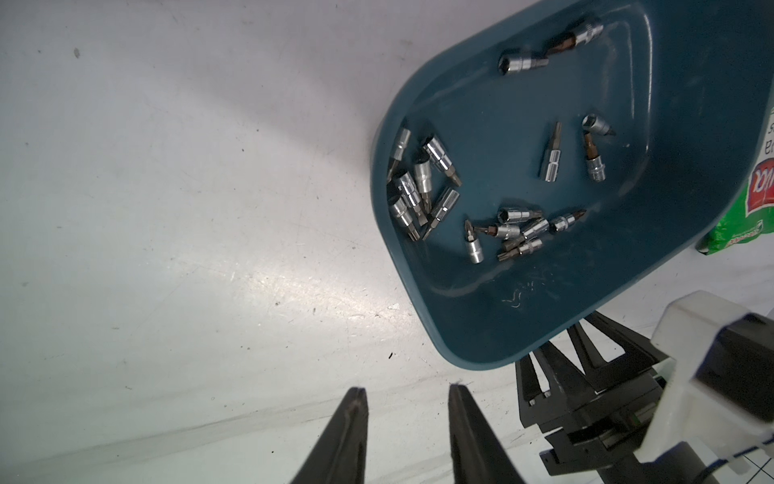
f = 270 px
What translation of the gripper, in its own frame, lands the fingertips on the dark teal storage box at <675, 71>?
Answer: Right by 19.8 cm, up by 10.2 cm, forward by 15.6 cm
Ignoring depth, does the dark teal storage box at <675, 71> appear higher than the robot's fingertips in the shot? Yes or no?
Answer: Yes
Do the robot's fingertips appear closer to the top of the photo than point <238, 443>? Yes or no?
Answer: Yes
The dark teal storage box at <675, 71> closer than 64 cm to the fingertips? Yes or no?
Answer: Yes
